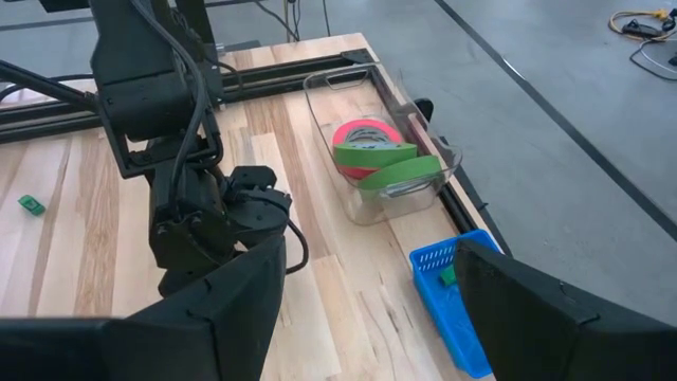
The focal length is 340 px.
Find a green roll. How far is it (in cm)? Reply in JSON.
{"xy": [374, 153], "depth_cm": 45.6}
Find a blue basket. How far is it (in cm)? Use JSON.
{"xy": [431, 258], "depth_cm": 45.5}
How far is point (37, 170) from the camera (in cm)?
57.1
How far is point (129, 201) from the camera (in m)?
0.539
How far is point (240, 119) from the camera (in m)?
0.655
